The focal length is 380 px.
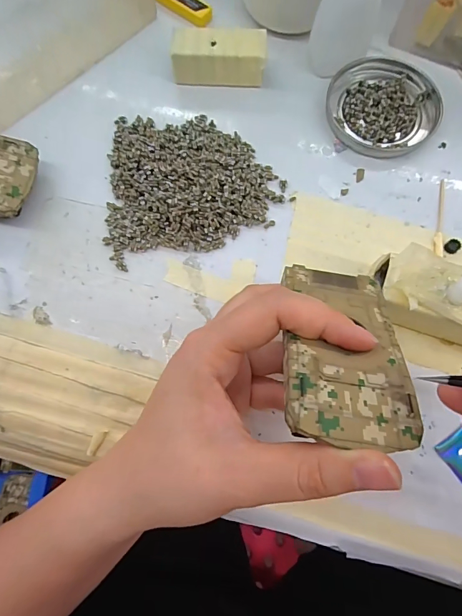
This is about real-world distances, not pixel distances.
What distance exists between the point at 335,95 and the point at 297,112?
2.9cm

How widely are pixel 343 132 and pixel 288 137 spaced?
0.039 meters

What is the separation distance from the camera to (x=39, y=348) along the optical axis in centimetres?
22.7

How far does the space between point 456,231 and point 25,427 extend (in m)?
0.291

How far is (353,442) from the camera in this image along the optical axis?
5.25 inches

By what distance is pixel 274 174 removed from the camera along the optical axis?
263 millimetres

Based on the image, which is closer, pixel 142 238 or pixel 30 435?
pixel 30 435

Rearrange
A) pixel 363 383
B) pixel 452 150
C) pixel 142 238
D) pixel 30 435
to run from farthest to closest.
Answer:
pixel 452 150
pixel 142 238
pixel 30 435
pixel 363 383

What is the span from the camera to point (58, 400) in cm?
21.6

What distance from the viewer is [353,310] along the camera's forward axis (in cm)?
18.3

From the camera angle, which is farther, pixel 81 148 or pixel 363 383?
pixel 81 148

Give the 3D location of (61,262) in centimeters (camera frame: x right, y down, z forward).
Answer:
(-10.8, -2.9, 24.5)

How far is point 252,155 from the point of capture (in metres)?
0.267

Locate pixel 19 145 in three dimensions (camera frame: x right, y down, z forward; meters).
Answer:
(-0.134, -0.103, 0.243)

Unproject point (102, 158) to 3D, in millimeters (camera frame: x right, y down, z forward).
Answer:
(-88, -102, 265)

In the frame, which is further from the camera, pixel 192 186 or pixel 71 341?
pixel 192 186

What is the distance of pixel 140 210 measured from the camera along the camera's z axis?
0.822ft

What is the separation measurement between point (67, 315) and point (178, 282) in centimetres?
7.1

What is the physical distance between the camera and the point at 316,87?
287 millimetres

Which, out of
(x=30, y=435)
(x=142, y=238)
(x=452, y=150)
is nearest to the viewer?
(x=30, y=435)

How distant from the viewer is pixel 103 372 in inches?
8.79

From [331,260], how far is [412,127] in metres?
0.118

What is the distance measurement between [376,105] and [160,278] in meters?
0.199
